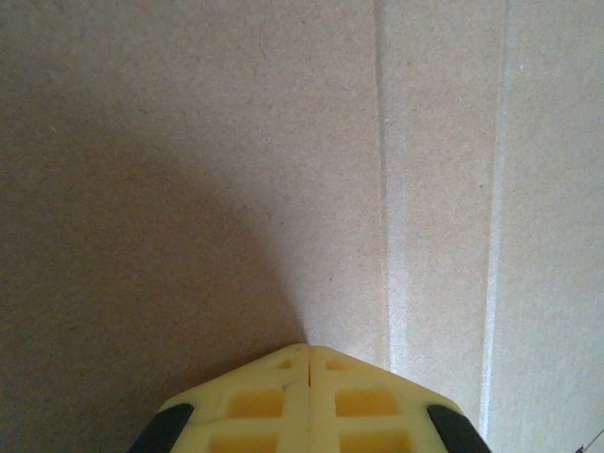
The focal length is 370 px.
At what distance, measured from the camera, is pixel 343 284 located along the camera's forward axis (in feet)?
0.326

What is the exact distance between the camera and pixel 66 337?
67 millimetres

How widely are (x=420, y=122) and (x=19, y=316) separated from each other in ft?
0.328

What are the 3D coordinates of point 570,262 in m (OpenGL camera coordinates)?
(0.124, -0.016, -0.169)

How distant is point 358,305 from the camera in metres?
0.104

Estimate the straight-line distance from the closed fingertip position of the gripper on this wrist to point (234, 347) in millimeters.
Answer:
20

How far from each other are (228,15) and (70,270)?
55mm

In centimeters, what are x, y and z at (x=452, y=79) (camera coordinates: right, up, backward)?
(4.3, 4.2, -10.6)

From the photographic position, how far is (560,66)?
0.437 ft

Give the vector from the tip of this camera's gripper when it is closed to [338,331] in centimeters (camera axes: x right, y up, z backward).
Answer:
(0.9, 0.6, -0.8)

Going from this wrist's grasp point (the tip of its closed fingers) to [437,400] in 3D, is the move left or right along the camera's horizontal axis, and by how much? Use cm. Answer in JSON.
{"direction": "right", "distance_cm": 2.3}

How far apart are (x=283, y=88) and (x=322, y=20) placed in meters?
0.018

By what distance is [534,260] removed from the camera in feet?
0.497

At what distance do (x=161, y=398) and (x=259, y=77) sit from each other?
0.230ft

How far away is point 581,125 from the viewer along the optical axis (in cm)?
15.1

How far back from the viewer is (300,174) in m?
0.086

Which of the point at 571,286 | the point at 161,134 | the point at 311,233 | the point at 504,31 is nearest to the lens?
the point at 161,134

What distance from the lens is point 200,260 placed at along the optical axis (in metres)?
0.077

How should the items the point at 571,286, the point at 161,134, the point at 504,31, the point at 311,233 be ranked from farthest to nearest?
the point at 571,286
the point at 504,31
the point at 311,233
the point at 161,134

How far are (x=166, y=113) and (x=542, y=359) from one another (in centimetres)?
19.3

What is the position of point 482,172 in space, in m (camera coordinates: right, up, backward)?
(0.060, 0.018, -0.122)

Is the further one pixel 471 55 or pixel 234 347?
pixel 471 55

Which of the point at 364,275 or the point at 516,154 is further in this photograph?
the point at 516,154

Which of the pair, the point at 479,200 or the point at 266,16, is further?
the point at 479,200

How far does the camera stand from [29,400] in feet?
0.216

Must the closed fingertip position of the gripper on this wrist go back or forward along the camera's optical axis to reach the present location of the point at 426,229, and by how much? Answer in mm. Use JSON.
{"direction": "forward", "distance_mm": 19}

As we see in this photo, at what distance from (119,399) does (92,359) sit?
0.036 feet
